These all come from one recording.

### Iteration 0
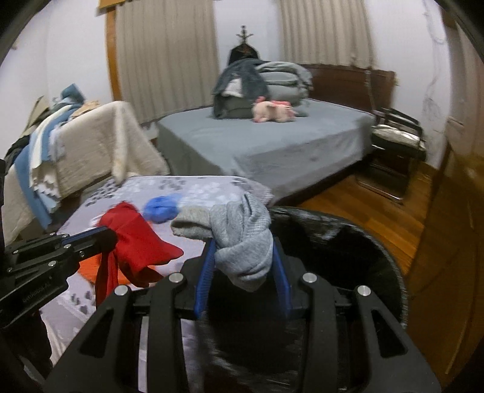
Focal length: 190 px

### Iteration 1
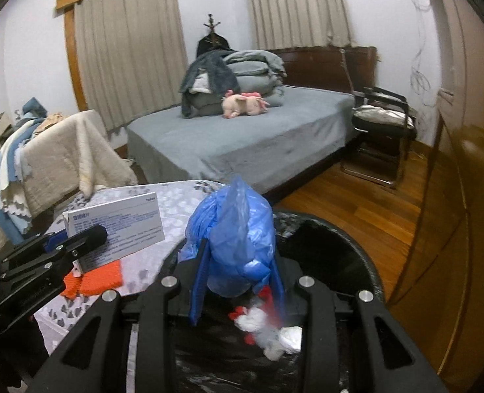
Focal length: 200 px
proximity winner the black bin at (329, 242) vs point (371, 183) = black bin at (329, 242)
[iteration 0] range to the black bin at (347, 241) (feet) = 1
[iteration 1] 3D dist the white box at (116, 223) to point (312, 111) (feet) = 4
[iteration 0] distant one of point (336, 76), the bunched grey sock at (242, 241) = point (336, 76)
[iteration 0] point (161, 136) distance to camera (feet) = 6
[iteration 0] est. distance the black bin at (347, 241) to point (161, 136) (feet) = 7
